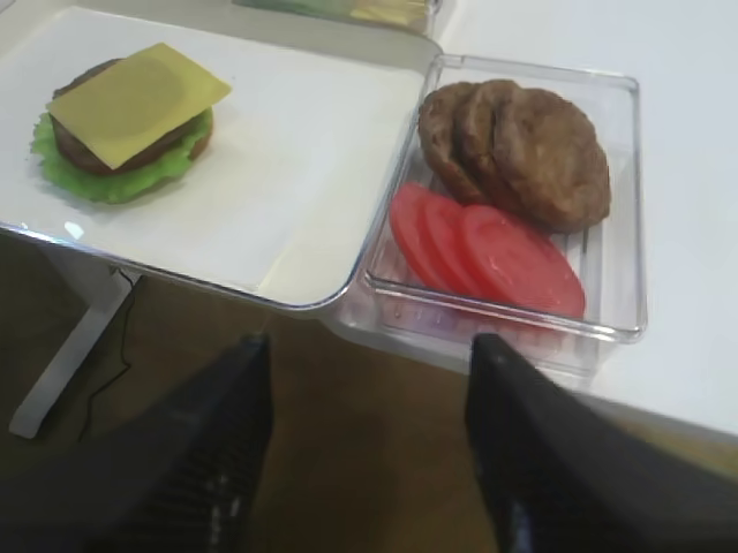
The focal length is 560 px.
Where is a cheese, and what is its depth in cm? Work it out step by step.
Pixel: (155, 89)
Edge pixels: (78, 138), (194, 62)
Size in the image = sqrt((194 - 78)**2 + (138 - 62)**2) = 139 px
Real size ~ 9.0 cm
Depth = focal length * real size / size in the image = 560 * 9.0 / 139 = 36.3 cm
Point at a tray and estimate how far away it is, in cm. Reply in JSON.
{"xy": [268, 219], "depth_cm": 35.7}
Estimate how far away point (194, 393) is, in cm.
8.9
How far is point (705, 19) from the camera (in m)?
0.48
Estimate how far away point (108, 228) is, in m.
0.35
